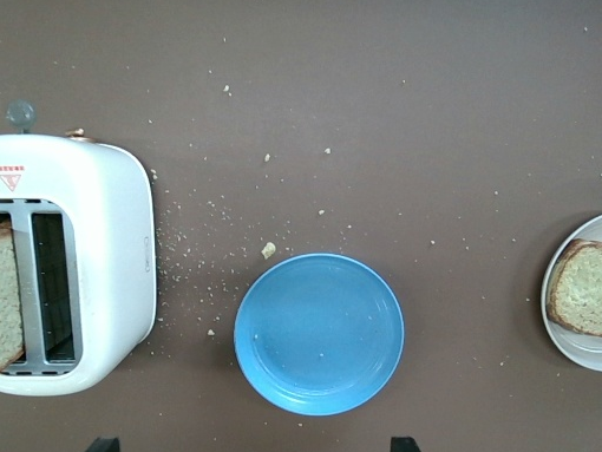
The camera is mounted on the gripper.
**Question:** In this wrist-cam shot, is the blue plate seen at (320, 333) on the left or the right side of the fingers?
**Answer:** right

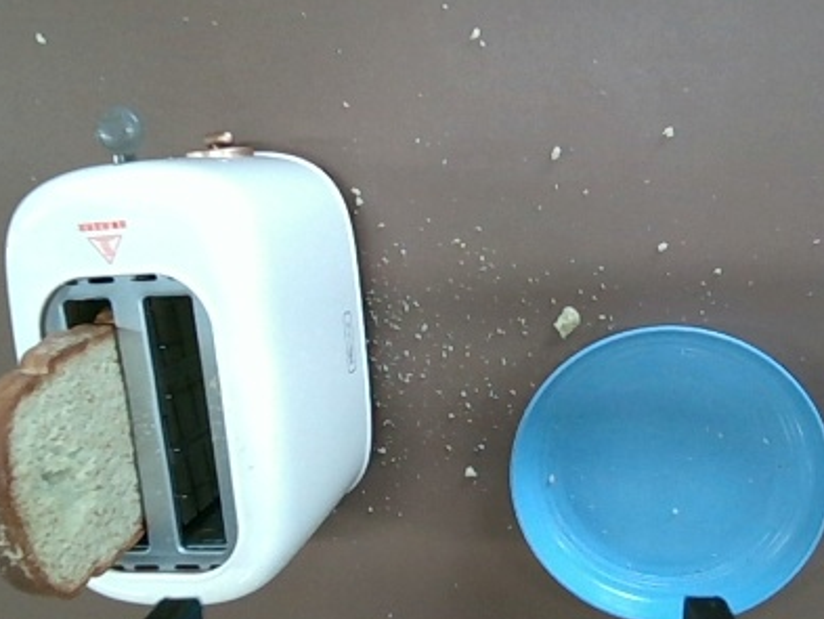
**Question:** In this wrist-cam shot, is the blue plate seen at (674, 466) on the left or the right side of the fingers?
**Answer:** right

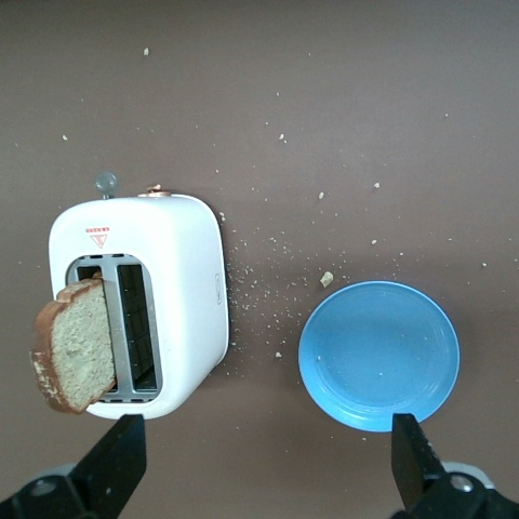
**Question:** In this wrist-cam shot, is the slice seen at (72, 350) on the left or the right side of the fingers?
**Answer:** left

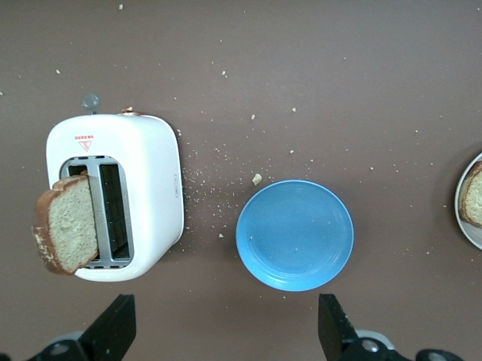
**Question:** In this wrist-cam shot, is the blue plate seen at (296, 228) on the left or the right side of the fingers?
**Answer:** right

